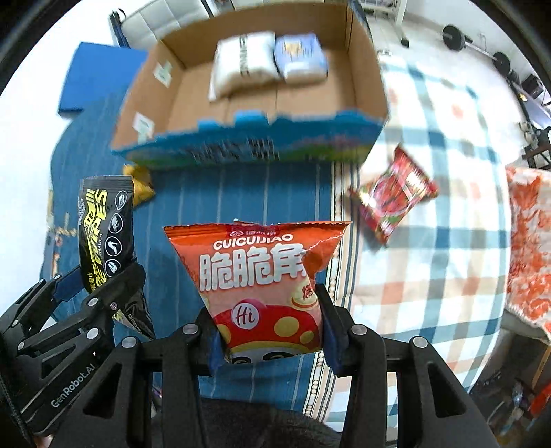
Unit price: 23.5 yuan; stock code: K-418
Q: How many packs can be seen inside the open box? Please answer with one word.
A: Two
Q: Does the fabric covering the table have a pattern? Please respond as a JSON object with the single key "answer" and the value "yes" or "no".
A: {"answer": "yes"}
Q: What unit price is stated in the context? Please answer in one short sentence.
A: The stated unit price is 23.5 yuan.
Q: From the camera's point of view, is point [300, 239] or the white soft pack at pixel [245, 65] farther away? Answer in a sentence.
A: The more distant is the white soft pack at pixel [245, 65].
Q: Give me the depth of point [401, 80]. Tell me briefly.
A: Roughly 267 millimeters from the viewpoint.
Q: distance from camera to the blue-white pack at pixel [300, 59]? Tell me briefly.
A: 265 millimeters from the camera.
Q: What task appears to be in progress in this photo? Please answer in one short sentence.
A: Packaged items appear to be being picked up and sorted into a box.
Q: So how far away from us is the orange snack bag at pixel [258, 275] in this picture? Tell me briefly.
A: Roughly 84 millimeters from the viewpoint.
